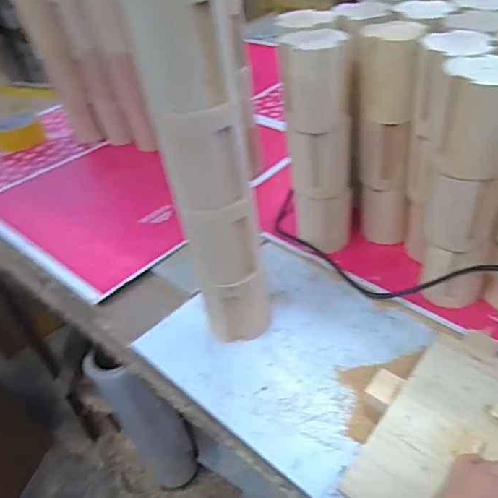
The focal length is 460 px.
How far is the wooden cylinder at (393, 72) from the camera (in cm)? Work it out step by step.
Edge pixels: (398, 21), (378, 123)
Physical span ≈ 12.9 cm
Apparent span = √((398 - 378)² + (123 - 21)²) = 104 px
Depth = focal length × physical span / apparent span = 460 × 12.9 / 104 = 57.1 cm
